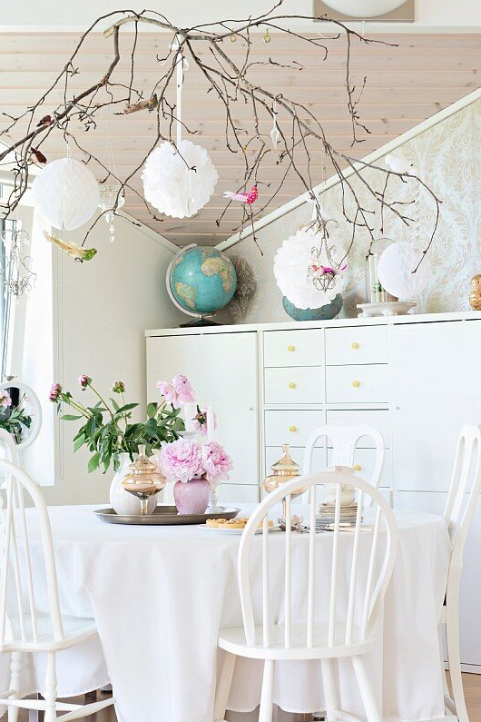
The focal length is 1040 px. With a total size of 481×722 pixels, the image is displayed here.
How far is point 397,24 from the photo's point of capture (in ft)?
12.5

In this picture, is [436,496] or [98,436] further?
[436,496]

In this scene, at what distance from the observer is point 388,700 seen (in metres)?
3.20

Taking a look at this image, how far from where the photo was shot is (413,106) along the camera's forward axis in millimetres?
4887

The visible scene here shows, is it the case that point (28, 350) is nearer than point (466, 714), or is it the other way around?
point (466, 714)

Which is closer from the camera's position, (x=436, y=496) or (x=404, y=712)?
(x=404, y=712)

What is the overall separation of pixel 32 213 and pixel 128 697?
3044mm

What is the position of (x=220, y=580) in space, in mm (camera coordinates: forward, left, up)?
(2983, 59, -637)

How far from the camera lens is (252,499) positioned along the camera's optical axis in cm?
519

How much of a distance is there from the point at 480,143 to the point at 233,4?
163 centimetres

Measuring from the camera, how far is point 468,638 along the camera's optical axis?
4.47 m

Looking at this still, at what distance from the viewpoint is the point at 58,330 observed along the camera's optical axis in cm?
524

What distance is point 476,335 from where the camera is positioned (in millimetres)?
4507

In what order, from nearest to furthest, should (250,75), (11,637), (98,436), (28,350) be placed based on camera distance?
1. (11,637)
2. (98,436)
3. (250,75)
4. (28,350)

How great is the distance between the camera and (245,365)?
526 cm

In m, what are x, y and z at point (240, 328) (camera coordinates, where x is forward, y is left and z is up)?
(5.27, 0.00, 0.16)

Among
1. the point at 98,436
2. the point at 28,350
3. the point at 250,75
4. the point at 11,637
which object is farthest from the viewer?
the point at 28,350

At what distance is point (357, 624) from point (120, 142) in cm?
278

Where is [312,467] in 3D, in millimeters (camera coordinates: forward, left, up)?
(4925, -343, -506)

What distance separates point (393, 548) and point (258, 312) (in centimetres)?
297

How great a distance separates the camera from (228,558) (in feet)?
9.82

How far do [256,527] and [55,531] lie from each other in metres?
0.82

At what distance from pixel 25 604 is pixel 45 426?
2.00m
